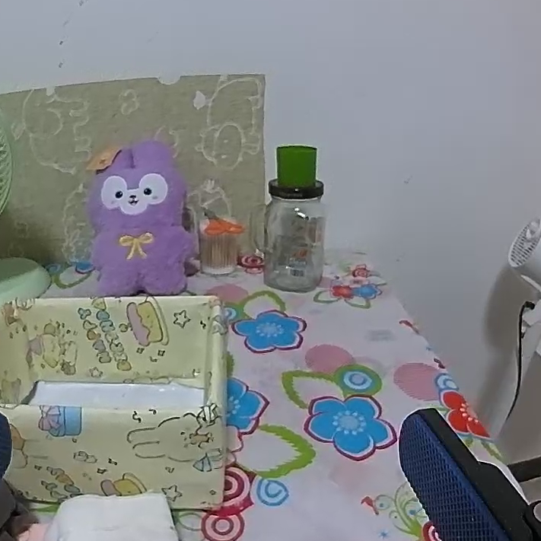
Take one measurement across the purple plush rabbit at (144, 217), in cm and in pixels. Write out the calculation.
True size: about 12.5 cm
Opposite edges: (91, 222), (182, 215)
Size in pixels = sqrt((182 - 91)^2 + (222 - 215)^2) = 91 px
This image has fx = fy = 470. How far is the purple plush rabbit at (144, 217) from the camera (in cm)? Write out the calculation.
Distance = focal length * true size / size in pixels = 470 * 12.5 / 91 = 64.6 cm
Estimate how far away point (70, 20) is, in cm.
60.3
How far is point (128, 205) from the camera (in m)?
0.61
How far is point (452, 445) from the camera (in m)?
0.09
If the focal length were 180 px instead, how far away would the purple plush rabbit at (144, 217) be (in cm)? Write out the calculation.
Distance = focal length * true size / size in pixels = 180 * 12.5 / 91 = 24.7 cm
